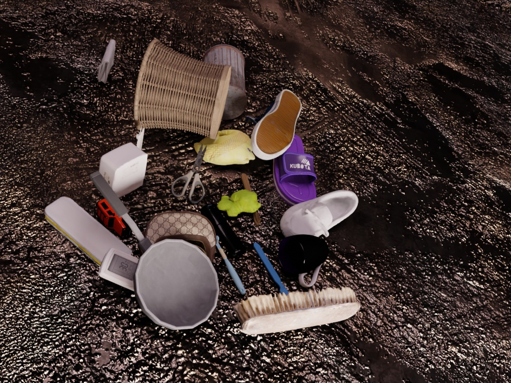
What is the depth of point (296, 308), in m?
0.979
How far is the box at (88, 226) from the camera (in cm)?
102.0
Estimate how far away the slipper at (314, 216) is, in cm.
121.6
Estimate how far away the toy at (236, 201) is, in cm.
119.1
